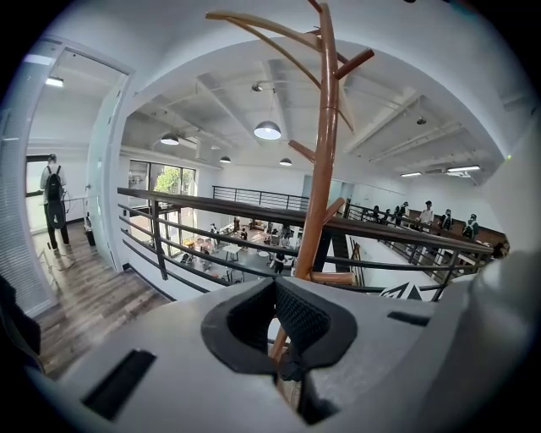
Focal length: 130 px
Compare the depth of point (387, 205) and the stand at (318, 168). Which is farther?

point (387, 205)

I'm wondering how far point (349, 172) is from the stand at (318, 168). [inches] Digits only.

251.7

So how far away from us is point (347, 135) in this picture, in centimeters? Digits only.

403.7

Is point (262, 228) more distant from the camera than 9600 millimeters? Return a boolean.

false

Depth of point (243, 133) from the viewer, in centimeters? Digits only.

467.6

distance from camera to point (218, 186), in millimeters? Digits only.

6545

